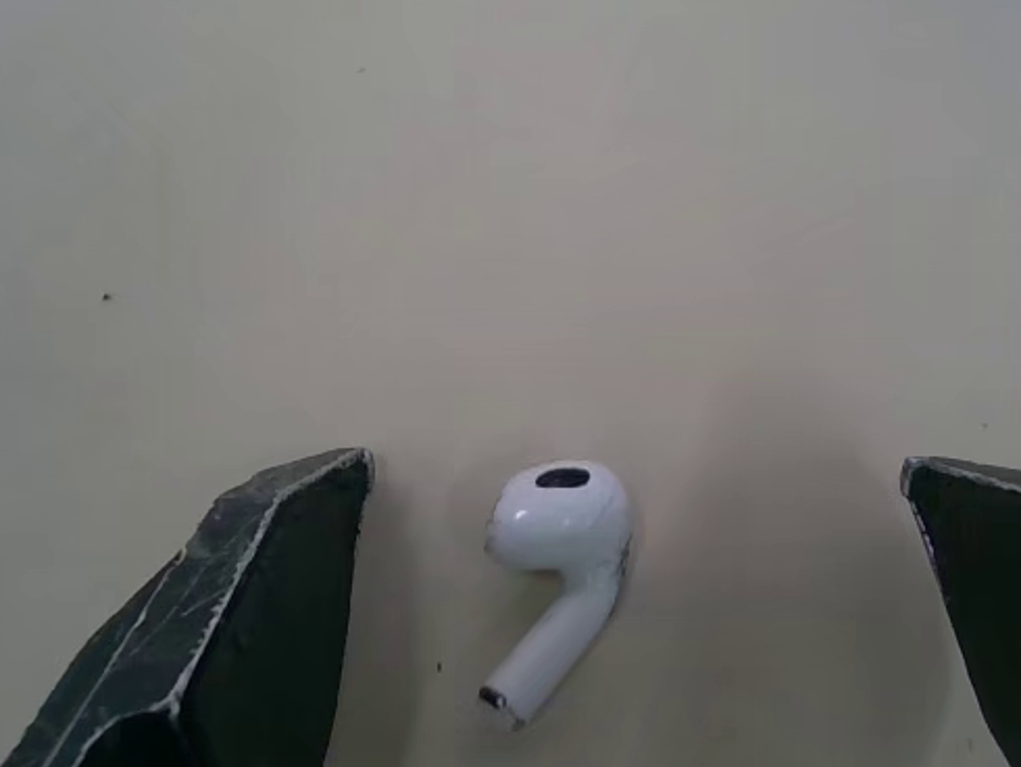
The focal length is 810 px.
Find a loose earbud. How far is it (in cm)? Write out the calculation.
Position in the image: (569, 526)
Edge pixels: (554, 694), (563, 461)
Size in pixels = sqrt((563 - 554)**2 + (694 - 461)**2) = 233 px
True size ~ 2.8 cm
Distance = focal length * true size / size in pixels = 810 * 2.8 / 233 = 9.7 cm
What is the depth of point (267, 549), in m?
0.07
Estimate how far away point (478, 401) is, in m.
0.11
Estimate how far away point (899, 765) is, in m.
0.09
